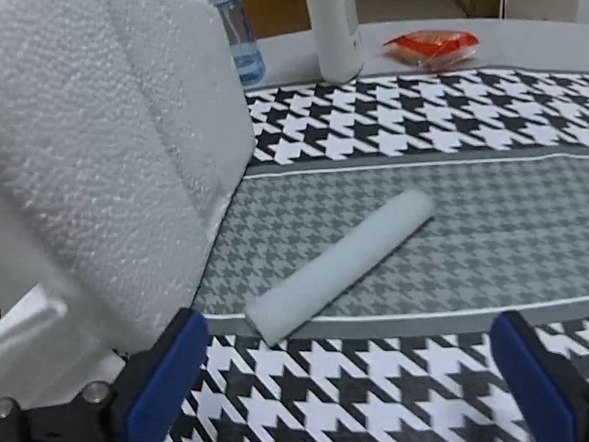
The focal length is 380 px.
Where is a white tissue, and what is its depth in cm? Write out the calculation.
Position in the image: (314, 284)
Endpoints: (331, 246), (355, 281)
Span in pixels = sqrt((355 - 331)^2 + (281 - 246)^2) = 42 px
Real span: about 1.9 cm
Distance from the camera = focal length * real span / span in pixels = 380 * 1.9 / 42 = 17.2 cm
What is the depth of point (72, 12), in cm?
9.1
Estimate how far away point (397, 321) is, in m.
0.160
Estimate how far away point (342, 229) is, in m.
0.202
